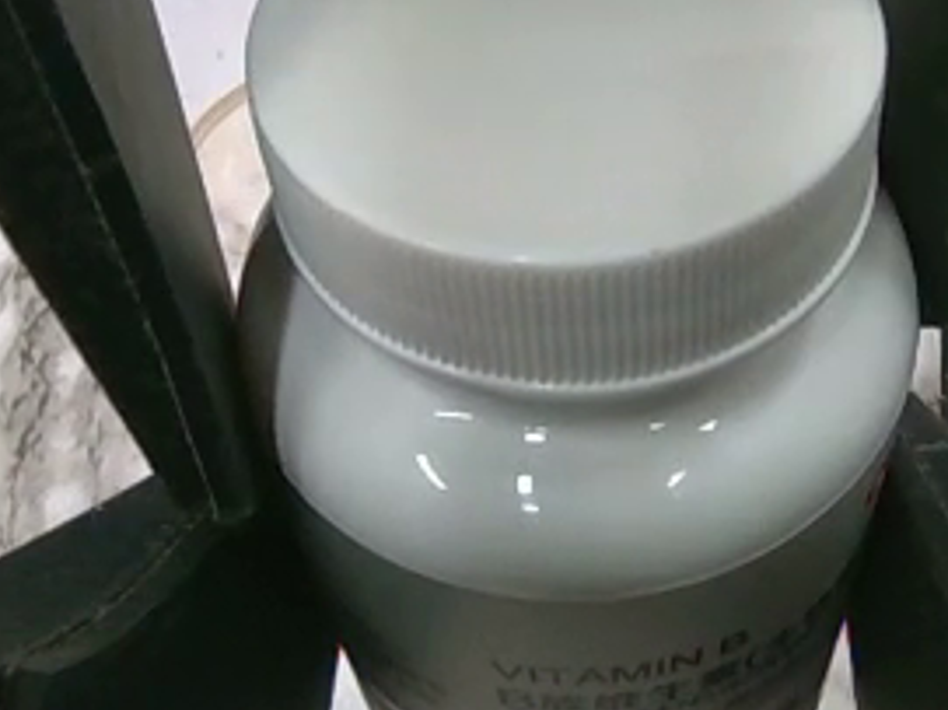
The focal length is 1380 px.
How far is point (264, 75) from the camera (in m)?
0.079
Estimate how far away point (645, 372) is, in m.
0.078
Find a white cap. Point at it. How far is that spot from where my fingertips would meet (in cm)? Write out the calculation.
Where the fingertips would meet: at (601, 399), depth ~ 14.9 cm
White cap: at (568, 71), depth ~ 7.9 cm
Ahead = object depth - fingertip depth = 7.9 - 14.9 = -7.0 cm
Right of the fingertips ~ 0.1 cm
Down from the fingertips ~ -2.8 cm
Distance = sqrt(ahead**2 + right**2 + down**2) = sqrt((-7.0)**2 + 0.1**2 + (-2.8)**2) = 7.5 cm
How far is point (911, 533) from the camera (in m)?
0.101
